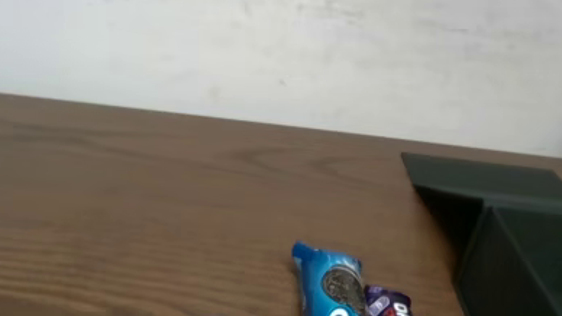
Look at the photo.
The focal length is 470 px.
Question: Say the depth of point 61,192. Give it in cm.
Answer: 43.8 cm.

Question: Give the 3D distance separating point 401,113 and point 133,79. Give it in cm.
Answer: 35.4 cm.

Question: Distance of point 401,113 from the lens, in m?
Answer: 0.633 m.

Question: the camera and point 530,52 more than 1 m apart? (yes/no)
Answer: No.

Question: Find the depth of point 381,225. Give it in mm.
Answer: 444 mm.

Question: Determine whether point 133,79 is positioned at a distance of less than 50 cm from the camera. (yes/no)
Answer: No.

